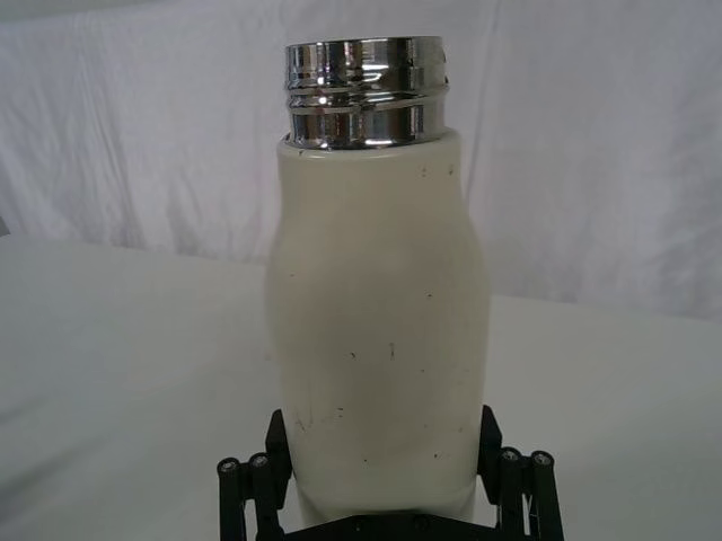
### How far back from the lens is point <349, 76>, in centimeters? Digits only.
10.3

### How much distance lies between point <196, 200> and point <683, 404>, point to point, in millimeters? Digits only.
602

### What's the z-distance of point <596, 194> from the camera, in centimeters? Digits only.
44.3

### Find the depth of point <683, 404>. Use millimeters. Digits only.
306

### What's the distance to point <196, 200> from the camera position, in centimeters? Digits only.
63.6

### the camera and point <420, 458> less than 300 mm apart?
Yes.

